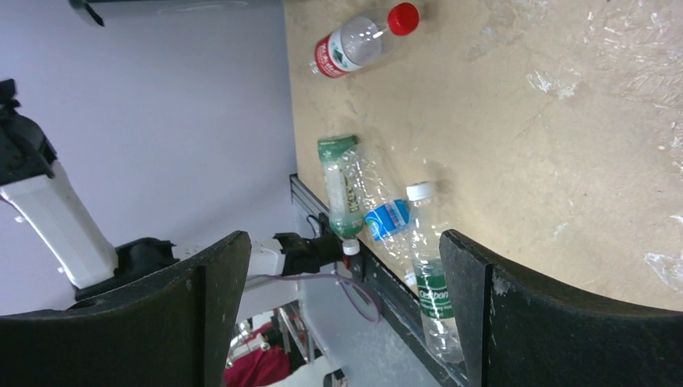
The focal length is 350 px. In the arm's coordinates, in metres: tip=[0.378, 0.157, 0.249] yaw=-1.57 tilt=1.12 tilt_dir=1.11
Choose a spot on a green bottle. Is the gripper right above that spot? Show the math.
Green bottle: pixel (333, 145)
Spot straight below the gripper: (633, 146)
Gap right in the picture ~ -0.384 m
Gap up in the picture ~ -0.109 m
Picture right, in the arm's axes = (cos(yaw), sin(yaw)) = (cos(-1.57), sin(-1.57)) = (0.001, -1.000)
Picture up, in the arm's axes = (-sin(yaw), cos(yaw)) = (1.000, 0.001)
Move = gap right * picture right + gap up * picture up = -0.384 * (0.001, -1.000) + (-0.109) * (1.000, 0.001) = (-0.109, 0.384) m
Target = tip + move = (0.378, 0.157) + (-0.109, 0.384) = (0.269, 0.541) m
Distance to move = sqrt((-0.109)**2 + 0.384**2) = 0.399 m
Lined up (within 0.02 m)? 0.399 >= 0.02, so no
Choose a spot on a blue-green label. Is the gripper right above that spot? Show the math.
Blue-green label: pixel (387, 218)
Spot straight below the gripper: (633, 146)
Gap right in the picture ~ -0.233 m
Gap up in the picture ~ -0.171 m
Picture right, in the arm's axes = (cos(yaw), sin(yaw)) = (cos(-1.57), sin(-1.57)) = (0.001, -1.000)
Picture up, in the arm's axes = (-sin(yaw), cos(yaw)) = (1.000, 0.001)
Move = gap right * picture right + gap up * picture up = -0.233 * (0.001, -1.000) + (-0.171) * (1.000, 0.001) = (-0.171, 0.233) m
Target = tip + move = (0.378, 0.157) + (-0.171, 0.233) = (0.207, 0.390) m
Distance to move = sqrt((-0.171)**2 + 0.233**2) = 0.289 m
Lined up (within 0.02 m)? 0.289 >= 0.02, so no
